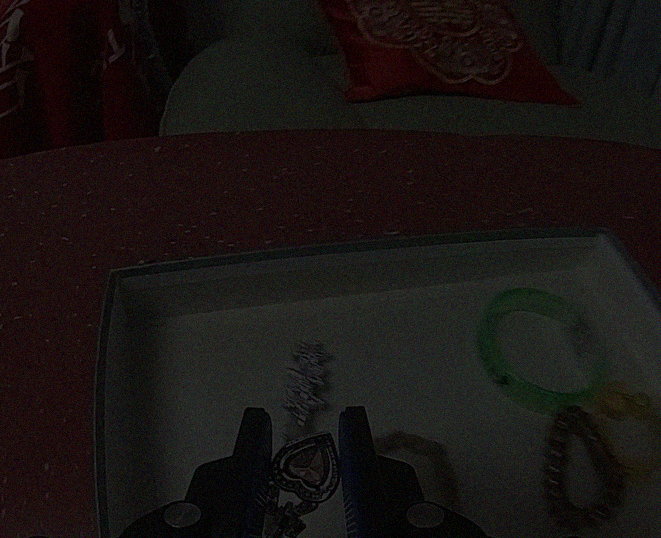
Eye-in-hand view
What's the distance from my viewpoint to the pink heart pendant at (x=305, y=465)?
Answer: 4.7 inches
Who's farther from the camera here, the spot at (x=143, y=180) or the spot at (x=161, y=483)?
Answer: the spot at (x=143, y=180)
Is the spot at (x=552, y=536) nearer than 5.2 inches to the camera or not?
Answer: no
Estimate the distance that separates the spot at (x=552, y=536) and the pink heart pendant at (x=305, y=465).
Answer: 5.1 inches
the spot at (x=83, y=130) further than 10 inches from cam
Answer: yes
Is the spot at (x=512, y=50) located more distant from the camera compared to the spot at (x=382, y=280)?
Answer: yes
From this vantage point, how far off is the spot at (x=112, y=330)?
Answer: 7.5 inches
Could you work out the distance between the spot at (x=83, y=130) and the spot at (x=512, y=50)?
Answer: 27.5 inches
